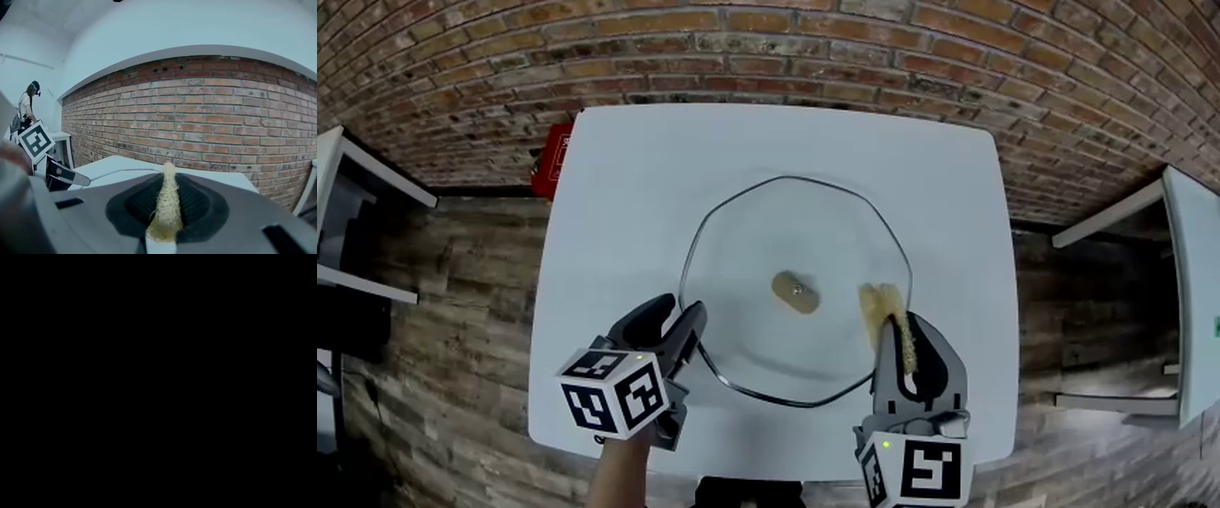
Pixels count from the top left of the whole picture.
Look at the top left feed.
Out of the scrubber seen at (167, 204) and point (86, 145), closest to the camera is the scrubber seen at (167, 204).
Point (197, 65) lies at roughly 20.1 in from the camera.
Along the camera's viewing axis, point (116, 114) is 30.7 in out.
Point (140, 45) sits 20.4 in from the camera.
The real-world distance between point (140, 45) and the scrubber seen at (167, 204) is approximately 30.8 in.
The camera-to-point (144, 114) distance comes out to 26.2 in.
